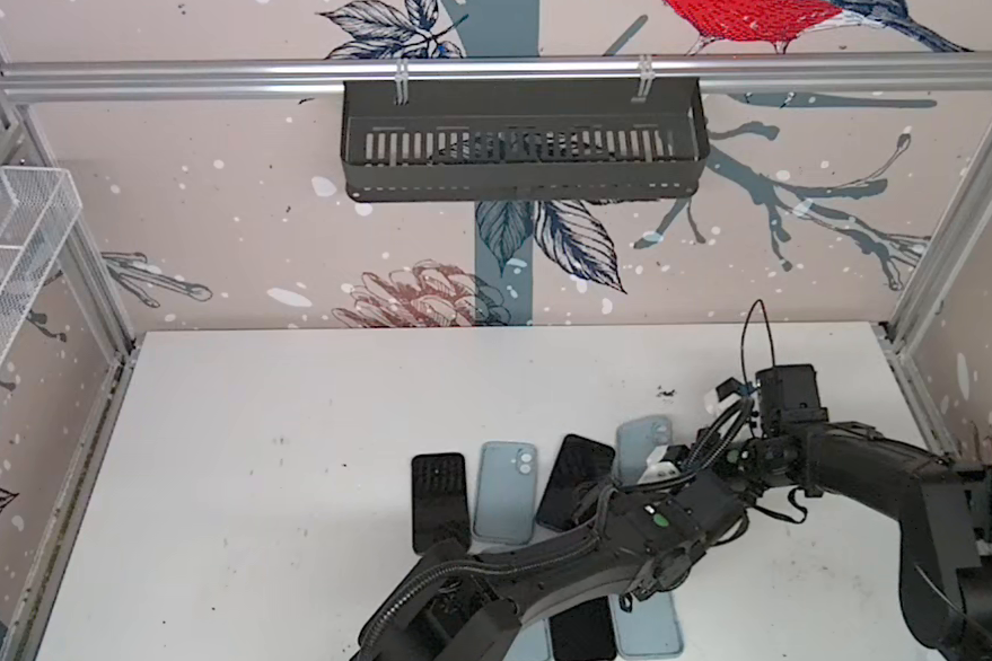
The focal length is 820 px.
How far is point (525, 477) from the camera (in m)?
1.075
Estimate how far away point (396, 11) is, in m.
0.941
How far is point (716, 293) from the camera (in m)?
1.244
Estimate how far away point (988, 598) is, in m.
0.554
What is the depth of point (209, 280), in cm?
122.5
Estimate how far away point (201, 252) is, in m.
1.192
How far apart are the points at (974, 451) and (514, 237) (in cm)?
69.6
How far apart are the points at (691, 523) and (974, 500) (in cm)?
25.4
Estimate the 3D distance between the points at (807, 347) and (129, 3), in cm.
101.5
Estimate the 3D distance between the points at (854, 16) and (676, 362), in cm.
50.0
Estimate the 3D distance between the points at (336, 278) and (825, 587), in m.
0.786
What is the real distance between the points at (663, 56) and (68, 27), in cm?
68.5
